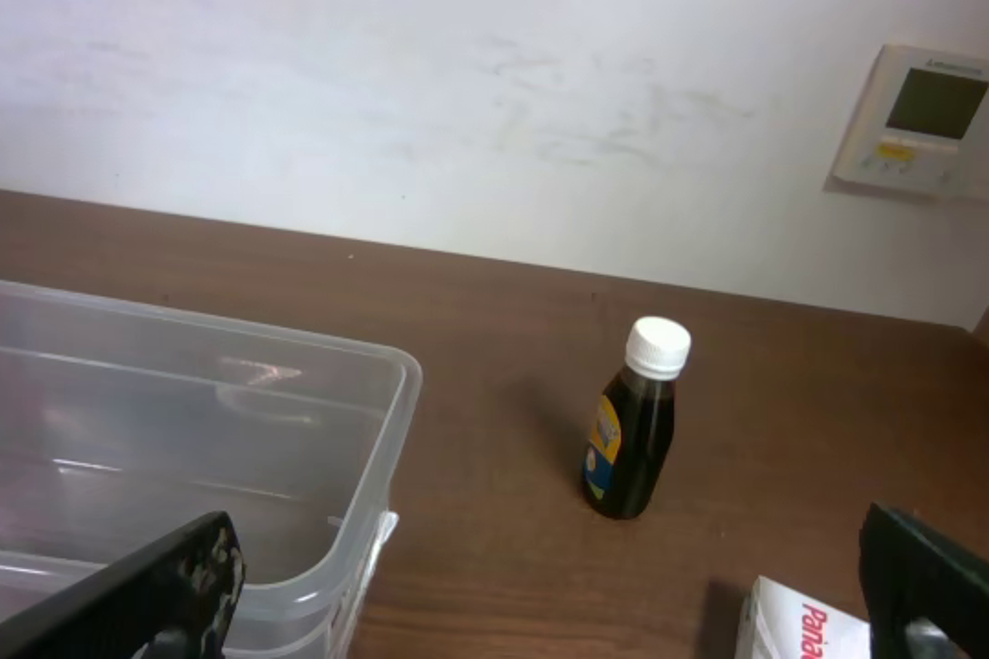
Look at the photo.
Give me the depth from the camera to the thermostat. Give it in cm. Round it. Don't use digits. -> fifty-nine centimetres
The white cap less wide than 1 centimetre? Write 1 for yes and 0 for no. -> 0
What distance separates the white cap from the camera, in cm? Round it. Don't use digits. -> twenty-nine centimetres
